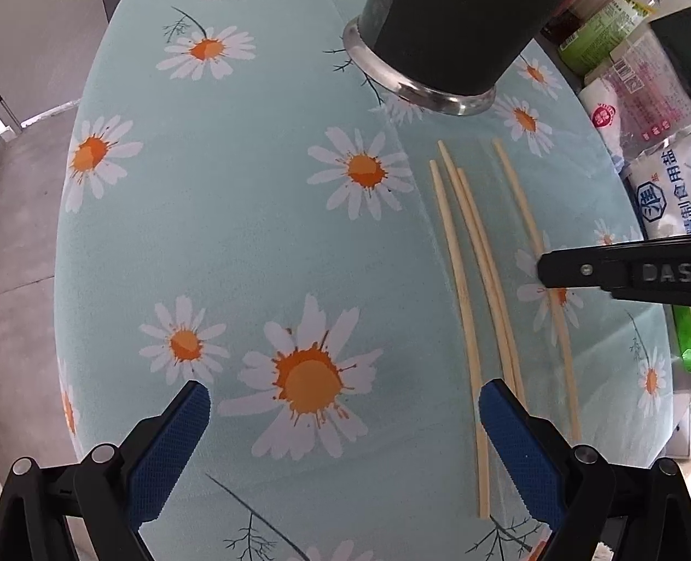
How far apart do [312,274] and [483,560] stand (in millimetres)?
183

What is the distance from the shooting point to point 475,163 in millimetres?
187

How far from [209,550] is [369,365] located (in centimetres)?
11.3

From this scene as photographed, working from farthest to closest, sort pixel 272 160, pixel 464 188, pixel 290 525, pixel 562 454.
pixel 464 188, pixel 272 160, pixel 290 525, pixel 562 454

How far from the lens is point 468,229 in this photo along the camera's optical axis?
0.564ft

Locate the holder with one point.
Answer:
[460, 6]

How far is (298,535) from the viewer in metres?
0.115

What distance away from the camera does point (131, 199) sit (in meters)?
0.134

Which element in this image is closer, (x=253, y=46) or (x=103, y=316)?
(x=103, y=316)

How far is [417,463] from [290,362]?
74 millimetres

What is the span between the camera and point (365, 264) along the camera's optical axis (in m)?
0.153

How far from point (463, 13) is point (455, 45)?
0.023 metres

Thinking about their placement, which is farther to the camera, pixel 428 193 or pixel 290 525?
pixel 428 193

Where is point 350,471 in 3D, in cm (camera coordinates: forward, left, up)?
(12.8, -0.2, -8.1)

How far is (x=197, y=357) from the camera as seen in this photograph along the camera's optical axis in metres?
0.126

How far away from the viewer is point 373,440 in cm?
13.4

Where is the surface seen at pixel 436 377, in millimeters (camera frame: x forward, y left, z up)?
(148, -42, -45)

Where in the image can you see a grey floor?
(17, 229)

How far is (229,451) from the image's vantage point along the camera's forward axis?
11.9 centimetres
